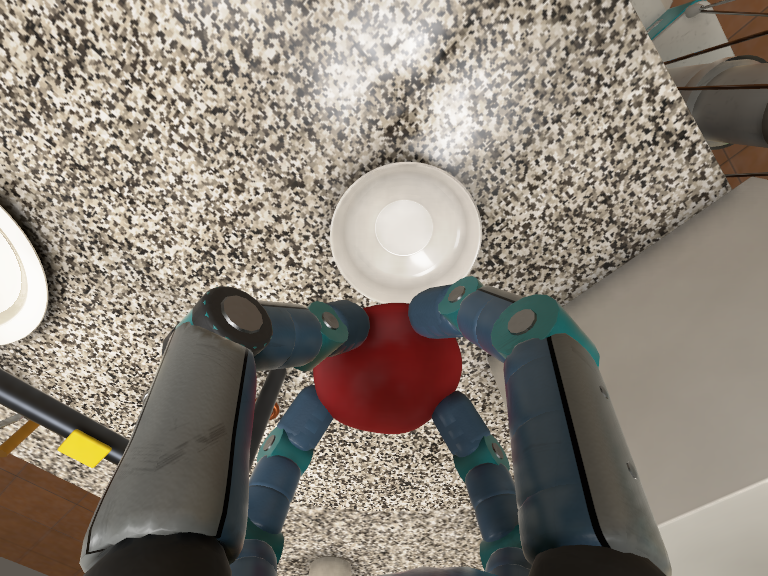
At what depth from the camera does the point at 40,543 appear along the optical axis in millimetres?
2416

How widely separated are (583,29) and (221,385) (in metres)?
0.440

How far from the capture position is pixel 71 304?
0.484 metres

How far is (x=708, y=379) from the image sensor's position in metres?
0.300

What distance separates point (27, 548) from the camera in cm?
244.4

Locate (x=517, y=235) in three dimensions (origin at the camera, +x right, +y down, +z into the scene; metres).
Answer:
(0.159, -0.062, 0.435)

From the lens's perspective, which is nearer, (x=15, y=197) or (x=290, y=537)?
(x=15, y=197)

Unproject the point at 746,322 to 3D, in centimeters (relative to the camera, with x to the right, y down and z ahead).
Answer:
(30.5, 2.9, 30.8)

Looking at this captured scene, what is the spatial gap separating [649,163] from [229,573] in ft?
1.630

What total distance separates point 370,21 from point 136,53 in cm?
22.9

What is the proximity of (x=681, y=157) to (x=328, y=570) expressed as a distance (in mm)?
879

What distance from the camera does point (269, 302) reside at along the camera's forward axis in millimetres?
83

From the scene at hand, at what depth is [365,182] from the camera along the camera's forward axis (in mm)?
371

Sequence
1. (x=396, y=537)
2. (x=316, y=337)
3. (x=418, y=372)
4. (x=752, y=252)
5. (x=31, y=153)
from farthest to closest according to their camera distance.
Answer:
(x=396, y=537) → (x=31, y=153) → (x=752, y=252) → (x=418, y=372) → (x=316, y=337)

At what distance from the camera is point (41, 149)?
396mm

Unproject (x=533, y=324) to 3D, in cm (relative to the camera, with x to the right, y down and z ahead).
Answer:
(2.8, 0.7, 6.8)

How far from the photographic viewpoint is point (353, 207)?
0.401m

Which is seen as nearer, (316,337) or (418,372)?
(316,337)

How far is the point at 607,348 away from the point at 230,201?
0.445 m

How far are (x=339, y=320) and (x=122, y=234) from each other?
460 millimetres

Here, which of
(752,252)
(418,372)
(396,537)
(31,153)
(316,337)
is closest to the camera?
(316,337)

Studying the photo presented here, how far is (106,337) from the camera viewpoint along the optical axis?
0.507m

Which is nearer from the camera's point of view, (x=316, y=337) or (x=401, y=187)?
(x=316, y=337)
